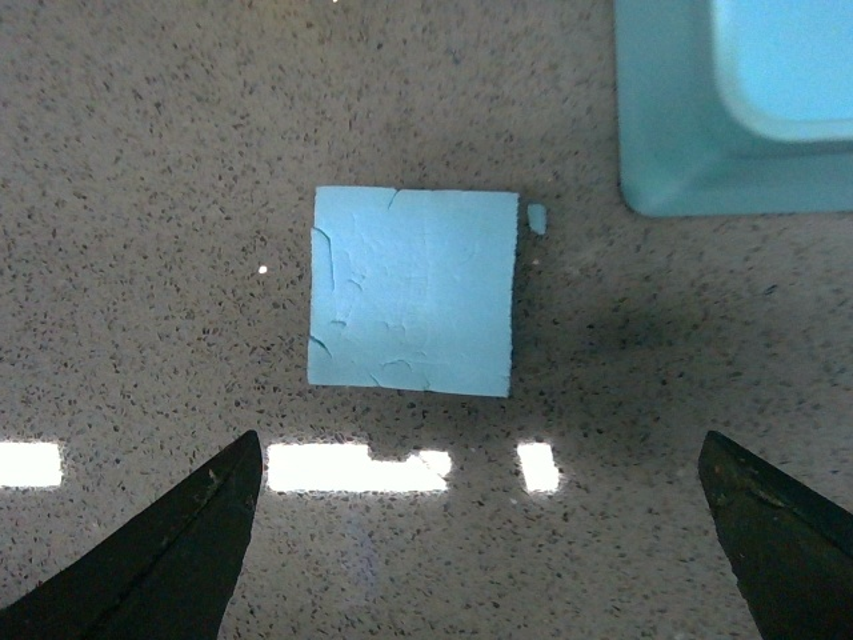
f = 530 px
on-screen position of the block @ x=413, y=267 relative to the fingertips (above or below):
Above
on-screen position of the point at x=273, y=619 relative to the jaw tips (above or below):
Below
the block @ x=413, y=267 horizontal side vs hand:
Left
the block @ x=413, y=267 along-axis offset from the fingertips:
6.4 cm
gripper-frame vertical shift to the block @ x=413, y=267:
Up 0.8 cm
